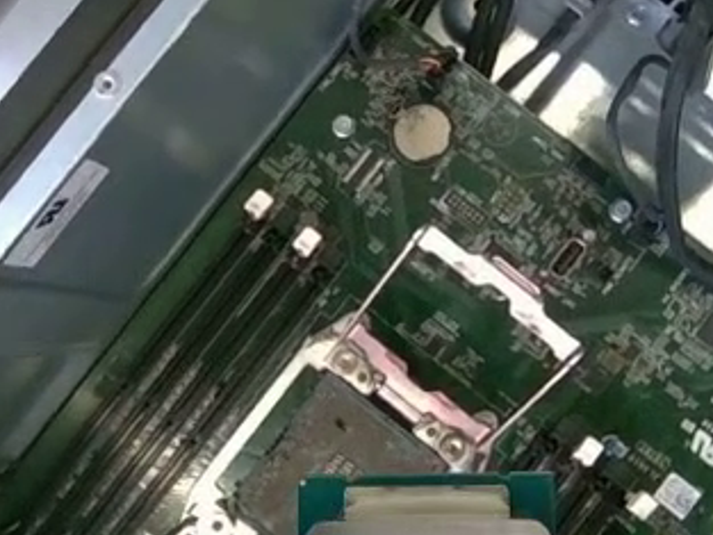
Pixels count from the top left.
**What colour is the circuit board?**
Green

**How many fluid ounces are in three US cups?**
Three US cups are 24 US fluid ounces.

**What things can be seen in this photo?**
A circuit board with a processor socket, memory slots, a round coin-shaped battery, some cables and a metal case.

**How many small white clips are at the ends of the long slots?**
Four

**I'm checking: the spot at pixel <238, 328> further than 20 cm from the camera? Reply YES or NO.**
YES

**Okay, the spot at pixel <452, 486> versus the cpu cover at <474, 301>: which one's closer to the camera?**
spot at pixel <452, 486>

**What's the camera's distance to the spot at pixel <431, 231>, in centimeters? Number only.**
30.6

